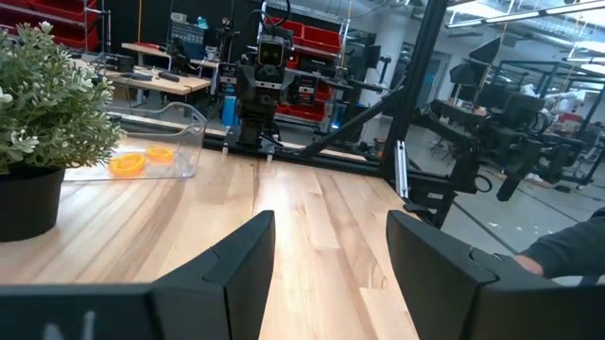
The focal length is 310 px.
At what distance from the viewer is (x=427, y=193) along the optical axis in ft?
2.731

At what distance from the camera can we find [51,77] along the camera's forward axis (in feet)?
0.971

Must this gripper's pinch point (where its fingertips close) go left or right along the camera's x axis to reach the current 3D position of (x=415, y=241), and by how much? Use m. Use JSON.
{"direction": "right", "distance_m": 0.020}

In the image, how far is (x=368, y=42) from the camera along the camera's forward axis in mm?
3997

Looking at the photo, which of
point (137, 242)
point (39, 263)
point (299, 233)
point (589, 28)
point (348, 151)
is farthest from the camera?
point (589, 28)

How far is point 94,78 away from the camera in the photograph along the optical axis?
34.3cm

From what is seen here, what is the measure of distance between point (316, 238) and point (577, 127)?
5.272 metres

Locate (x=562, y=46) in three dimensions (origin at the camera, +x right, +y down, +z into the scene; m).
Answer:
(3.470, -1.701, 4.077)

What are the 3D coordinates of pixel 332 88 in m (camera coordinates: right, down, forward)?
(0.324, -1.009, 3.645)

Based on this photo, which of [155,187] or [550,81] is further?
[550,81]

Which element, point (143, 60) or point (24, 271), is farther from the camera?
point (143, 60)

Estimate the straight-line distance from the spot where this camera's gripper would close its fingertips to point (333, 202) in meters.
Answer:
0.498

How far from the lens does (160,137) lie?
2.375 feet

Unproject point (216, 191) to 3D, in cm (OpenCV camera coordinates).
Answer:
(-15.5, 3.2, 53.9)

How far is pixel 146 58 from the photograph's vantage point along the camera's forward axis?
13.094 ft

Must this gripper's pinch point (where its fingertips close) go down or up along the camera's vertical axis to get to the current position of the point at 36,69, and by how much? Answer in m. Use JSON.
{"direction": "up", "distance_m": 0.116}

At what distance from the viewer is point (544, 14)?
405.8cm

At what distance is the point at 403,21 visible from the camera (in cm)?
392.7

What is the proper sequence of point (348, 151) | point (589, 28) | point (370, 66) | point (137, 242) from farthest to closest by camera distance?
1. point (589, 28)
2. point (370, 66)
3. point (348, 151)
4. point (137, 242)

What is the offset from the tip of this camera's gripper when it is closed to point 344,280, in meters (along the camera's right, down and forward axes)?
(0.040, 0.117, 0.279)

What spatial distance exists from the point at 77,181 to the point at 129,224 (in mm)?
148

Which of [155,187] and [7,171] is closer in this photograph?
[7,171]

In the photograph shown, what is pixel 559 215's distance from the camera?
12.318 ft

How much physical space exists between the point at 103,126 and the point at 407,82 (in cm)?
64.1

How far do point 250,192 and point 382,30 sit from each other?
4.042 m

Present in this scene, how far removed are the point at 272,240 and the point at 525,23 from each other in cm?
550.8

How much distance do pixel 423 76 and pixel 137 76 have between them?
183.5cm
